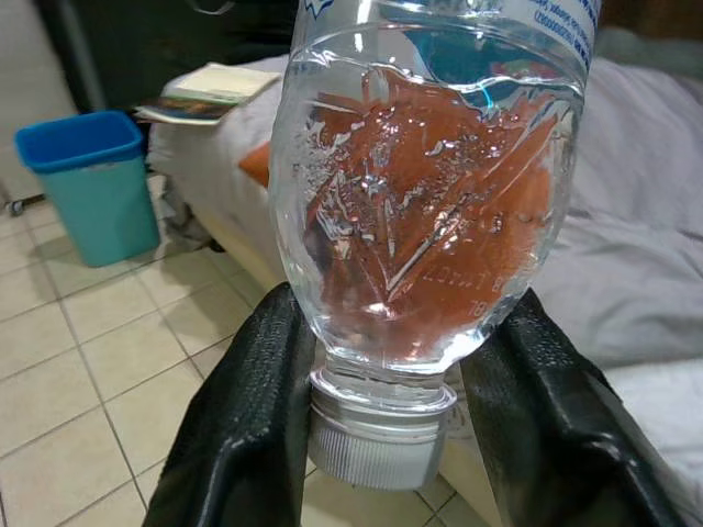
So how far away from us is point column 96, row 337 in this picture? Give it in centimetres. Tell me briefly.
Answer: Maybe 95.3 centimetres.
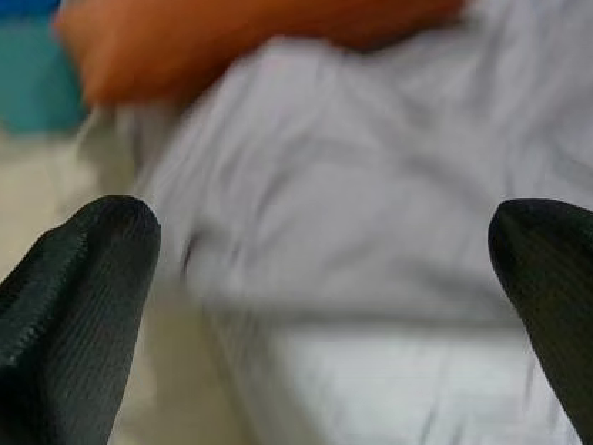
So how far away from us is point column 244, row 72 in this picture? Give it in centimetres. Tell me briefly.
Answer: Maybe 50.7 centimetres.
